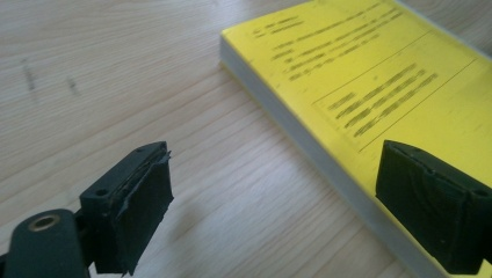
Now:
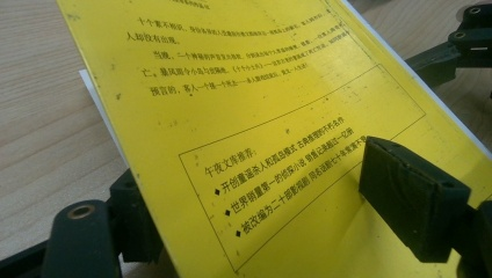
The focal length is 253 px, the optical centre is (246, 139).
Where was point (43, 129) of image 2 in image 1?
[187, 89]
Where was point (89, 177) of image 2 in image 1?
[222, 119]
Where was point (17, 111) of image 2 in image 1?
[170, 78]
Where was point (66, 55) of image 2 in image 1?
[193, 41]
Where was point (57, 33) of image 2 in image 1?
[184, 27]
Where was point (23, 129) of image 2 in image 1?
[176, 89]
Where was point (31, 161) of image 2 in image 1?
[184, 109]
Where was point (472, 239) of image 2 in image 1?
on the gripper
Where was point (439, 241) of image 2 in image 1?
on the gripper
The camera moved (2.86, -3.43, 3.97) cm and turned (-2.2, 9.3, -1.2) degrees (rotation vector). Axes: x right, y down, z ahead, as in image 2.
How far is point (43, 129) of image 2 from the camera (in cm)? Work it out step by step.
Same point in image 1: (187, 89)
Lens distortion: small
Without the rotation = (187, 89) rotated by (2.2, -9.3, 1.2) degrees = (142, 74)
Parallax in x = 142 - 43 = 99 px
Pixels from centre = 142 - 246 = -104 px
Depth = (focal length * move right - pixels from centre * move ahead) / parallax = (253 * 2.86 - (-104) * 3.97) / 99 = (723.58 - (-412.88)) / 99 = 1136.46 / 99 = 11.5 cm
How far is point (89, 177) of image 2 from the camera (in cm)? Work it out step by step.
Same point in image 1: (222, 119)
Lens distortion: small
Without the rotation = (222, 119) rotated by (2.2, -9.3, 1.2) degrees = (180, 107)
Parallax in x = 180 - 89 = 91 px
Pixels from centre = 180 - 246 = -66 px
Depth = (focal length * move right - pixels from centre * move ahead) / parallax = (253 * 2.86 - (-66) * 3.97) / 91 = (723.58 - (-262.02)) / 91 = 985.6 / 91 = 10.8 cm
